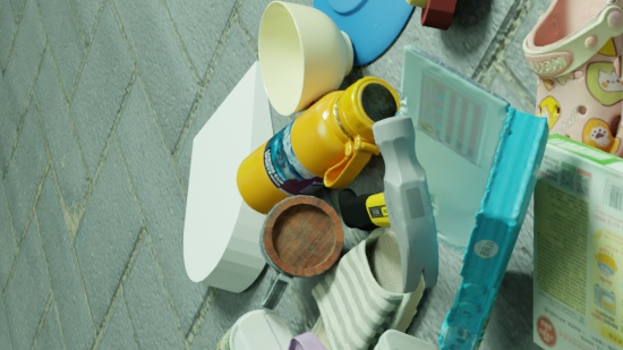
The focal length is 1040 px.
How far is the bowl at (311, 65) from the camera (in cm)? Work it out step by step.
Opposite edges: (289, 2), (289, 116)
Real span across the line of sight ≈ 11.9 cm
Span in the image = 116 - 2 = 114 px
Distance from the camera = focal length * real span / span in the image = 1040 * 11.9 / 114 = 108.6 cm
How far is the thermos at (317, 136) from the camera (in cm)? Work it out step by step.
Opposite edges: (246, 205), (395, 90)
Real span across the line of sight ≈ 19.5 cm
Span in the image = sqrt((395 - 246)^2 + (205 - 90)^2) = 188 px
Distance from the camera = focal length * real span / span in the image = 1040 * 19.5 / 188 = 107.9 cm
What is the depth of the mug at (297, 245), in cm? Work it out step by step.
Opposite edges: (275, 204), (275, 307)
Real span across the line of sight ≈ 10.5 cm
Span in the image = 307 - 204 = 103 px
Distance from the camera = focal length * real span / span in the image = 1040 * 10.5 / 103 = 106.0 cm
